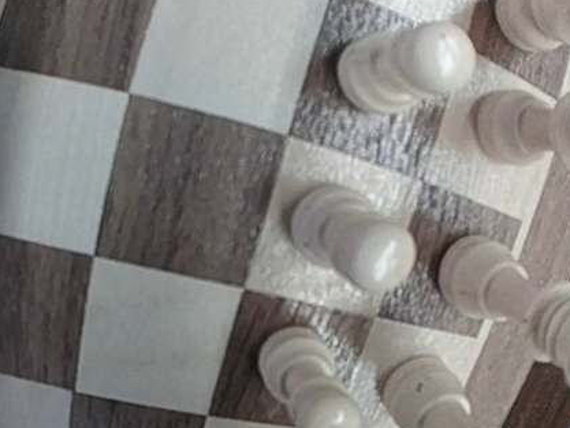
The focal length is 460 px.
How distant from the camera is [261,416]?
3.73 inches

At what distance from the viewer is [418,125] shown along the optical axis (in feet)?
0.294

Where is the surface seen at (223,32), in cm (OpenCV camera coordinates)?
(-1.1, -3.3, 7.9)

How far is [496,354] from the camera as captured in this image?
0.106 metres

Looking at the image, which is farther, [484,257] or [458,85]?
[484,257]

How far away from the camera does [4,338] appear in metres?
0.079

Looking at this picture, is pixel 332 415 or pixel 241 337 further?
pixel 241 337

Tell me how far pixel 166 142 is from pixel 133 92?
0.011 meters

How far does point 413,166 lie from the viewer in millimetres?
91

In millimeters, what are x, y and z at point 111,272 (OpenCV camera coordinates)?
(-33, 11, 82)

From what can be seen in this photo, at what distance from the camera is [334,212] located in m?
0.078

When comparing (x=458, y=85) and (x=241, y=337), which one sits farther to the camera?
(x=241, y=337)

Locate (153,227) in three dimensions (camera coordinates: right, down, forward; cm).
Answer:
(-2.4, 0.2, 8.2)

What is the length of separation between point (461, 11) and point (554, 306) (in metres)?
0.062

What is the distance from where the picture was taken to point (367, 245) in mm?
63

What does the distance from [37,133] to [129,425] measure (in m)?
0.064

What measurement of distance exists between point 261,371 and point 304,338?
0.012 metres

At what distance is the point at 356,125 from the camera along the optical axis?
8.7 cm

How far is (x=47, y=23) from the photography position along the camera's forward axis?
7.1cm

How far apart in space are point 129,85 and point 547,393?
6.73 inches
